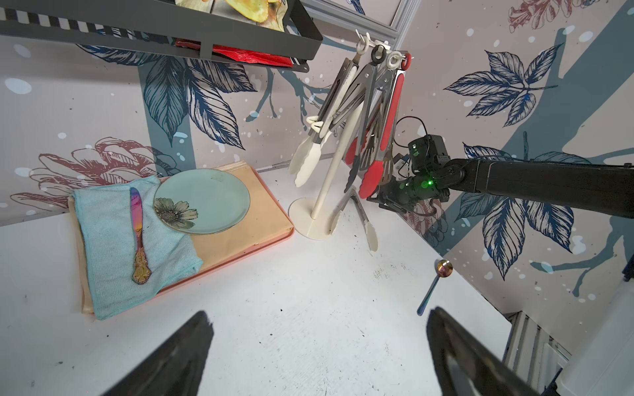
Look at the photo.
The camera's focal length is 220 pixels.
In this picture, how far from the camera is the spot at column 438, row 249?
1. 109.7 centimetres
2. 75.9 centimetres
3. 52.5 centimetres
2.
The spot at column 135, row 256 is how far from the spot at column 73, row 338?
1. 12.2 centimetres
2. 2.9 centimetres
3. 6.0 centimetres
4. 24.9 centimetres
1.
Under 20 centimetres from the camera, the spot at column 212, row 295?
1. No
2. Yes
1.
